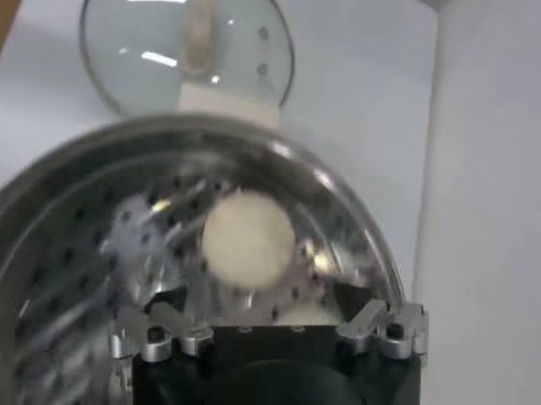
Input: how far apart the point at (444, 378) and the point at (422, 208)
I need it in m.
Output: 0.231
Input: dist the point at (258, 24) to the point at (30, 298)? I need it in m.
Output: 0.451
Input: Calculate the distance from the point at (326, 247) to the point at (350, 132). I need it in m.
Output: 0.276
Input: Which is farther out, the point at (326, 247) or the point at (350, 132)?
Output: point at (350, 132)
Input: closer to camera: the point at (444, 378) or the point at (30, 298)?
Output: point at (30, 298)
